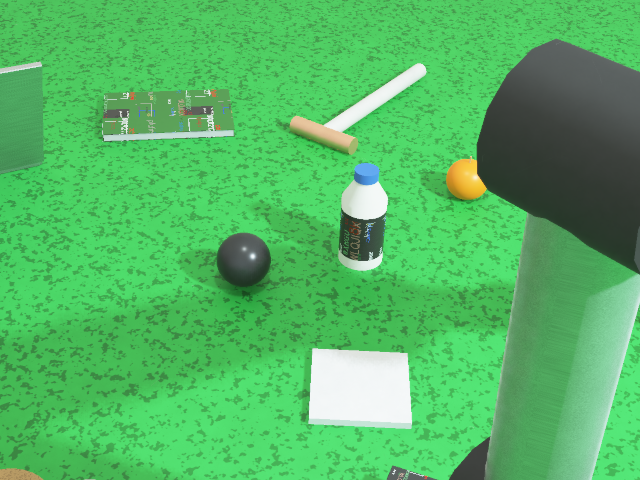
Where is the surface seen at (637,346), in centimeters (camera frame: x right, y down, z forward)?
(37.1, 12.4, 111.8)

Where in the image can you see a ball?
(243, 259)

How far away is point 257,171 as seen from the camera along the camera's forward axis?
139.9cm

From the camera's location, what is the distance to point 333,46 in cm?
176.1

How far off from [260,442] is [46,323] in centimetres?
31.0

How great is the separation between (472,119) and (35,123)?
0.68 metres

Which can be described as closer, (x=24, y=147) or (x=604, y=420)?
(x=604, y=420)

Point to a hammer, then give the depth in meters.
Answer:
(354, 114), 1.506 meters

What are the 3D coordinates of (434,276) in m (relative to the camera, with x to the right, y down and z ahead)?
(0.145, 0.046, 1.212)

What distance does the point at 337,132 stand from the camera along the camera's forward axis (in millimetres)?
1448

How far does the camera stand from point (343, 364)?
3.484 feet

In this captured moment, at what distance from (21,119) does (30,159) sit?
3.72 inches

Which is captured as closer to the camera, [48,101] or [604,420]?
[604,420]

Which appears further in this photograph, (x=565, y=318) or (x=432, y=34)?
(x=432, y=34)

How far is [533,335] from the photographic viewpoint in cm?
58.7

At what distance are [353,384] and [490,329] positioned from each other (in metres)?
0.20

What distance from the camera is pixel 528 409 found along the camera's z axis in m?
0.62

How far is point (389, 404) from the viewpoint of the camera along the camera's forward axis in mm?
1015

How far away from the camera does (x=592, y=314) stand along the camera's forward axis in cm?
55.8
